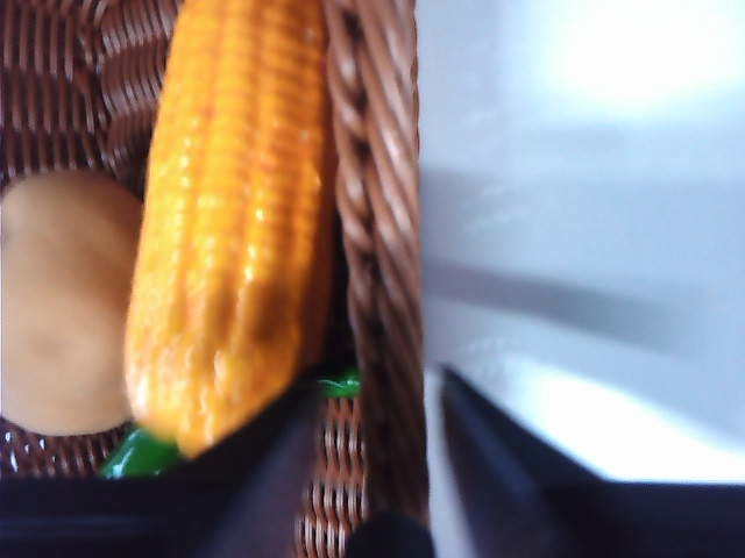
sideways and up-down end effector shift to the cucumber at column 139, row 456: left: 2.9 inches, down: 1.4 inches
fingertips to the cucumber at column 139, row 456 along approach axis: 0.9 inches
